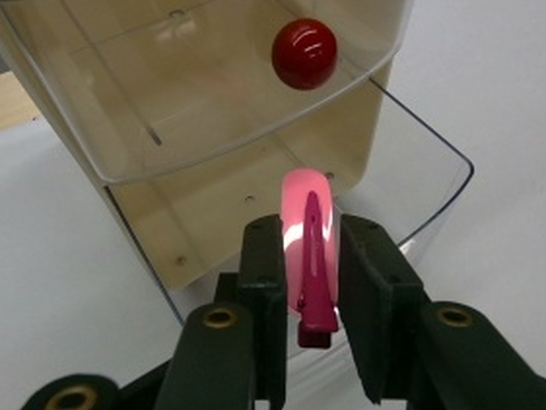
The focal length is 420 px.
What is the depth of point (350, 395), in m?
0.199
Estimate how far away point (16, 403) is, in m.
0.196
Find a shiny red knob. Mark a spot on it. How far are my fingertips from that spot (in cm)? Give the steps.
Where the fingertips would meet: at (312, 249), depth ~ 11.4 cm
Shiny red knob: at (302, 55), depth ~ 10.5 cm
Forward = object depth - fingertip depth = 10.5 - 11.4 = -0.9 cm
Right of the fingertips ~ -0.3 cm
Down from the fingertips ~ -4.9 cm
Distance = sqrt(forward**2 + right**2 + down**2) = sqrt((-0.9)**2 + (-0.3)**2 + (-4.9)**2) = 5.0 cm
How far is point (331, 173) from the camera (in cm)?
24.3
